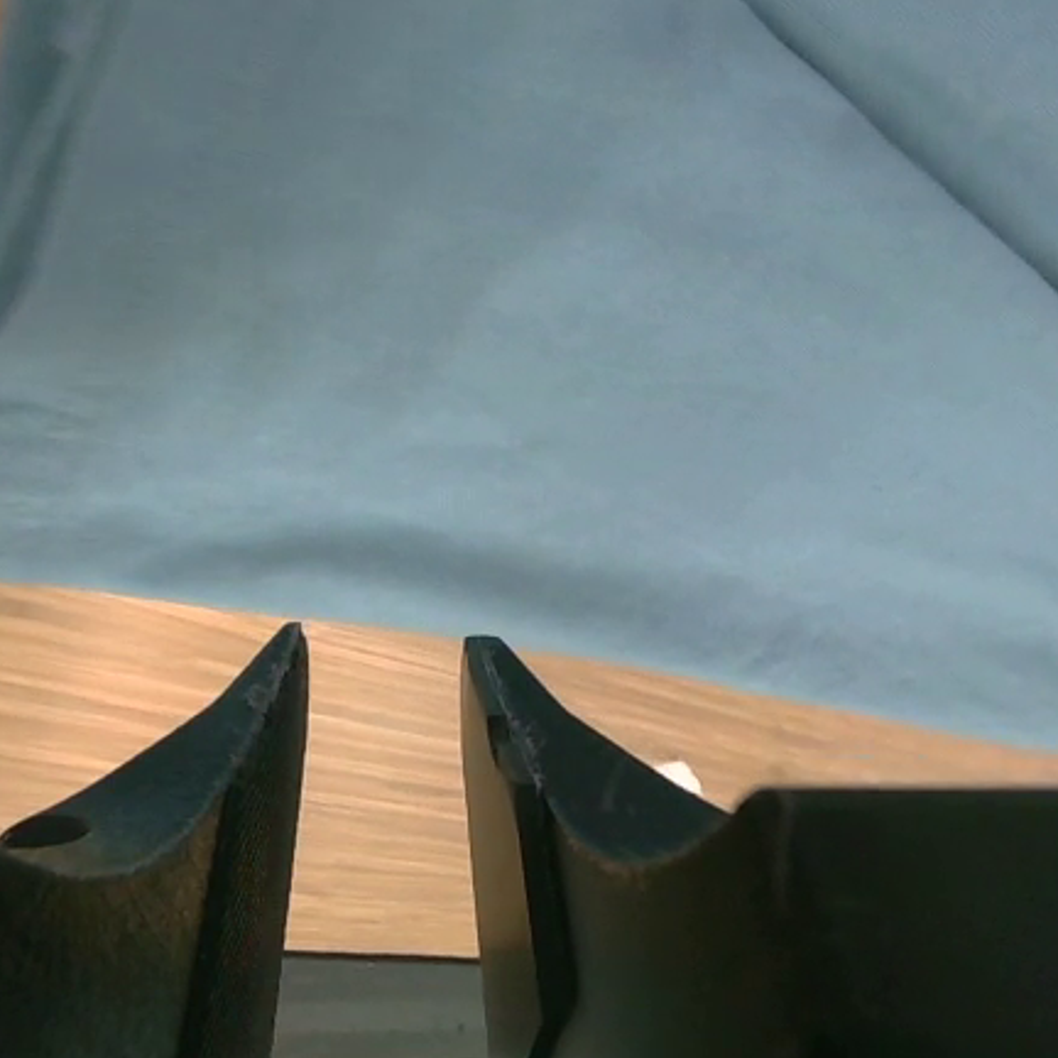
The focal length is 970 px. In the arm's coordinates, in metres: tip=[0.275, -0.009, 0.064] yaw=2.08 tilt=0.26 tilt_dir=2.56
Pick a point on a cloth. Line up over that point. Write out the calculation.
Cloth: at (618, 297)
Going straight down, the gripper lands at: (328, 433)
Offset right in the picture ≈ 0.056 m
Offset up in the picture ≈ 0.024 m
Picture right, in the arm's axes = (cos(yaw), sin(yaw)) = (cos(2.08), sin(2.08)) = (-0.487, 0.873)
Picture up, in the arm's axes = (-sin(yaw), cos(yaw)) = (-0.873, -0.487)
Move = offset right * picture right + offset up * picture up = 0.056 * (-0.487, 0.873) + 0.024 * (-0.873, -0.487) = (-0.048, 0.037) m
New position = tip + move = (0.275, -0.009) + (-0.048, 0.037) = (0.227, 0.028) m
Length of the move = sqrt((-0.048)^2 + 0.037^2) = 0.061 m
Already lined up (within 0.02 m)? 0.061 >= 0.02, so no
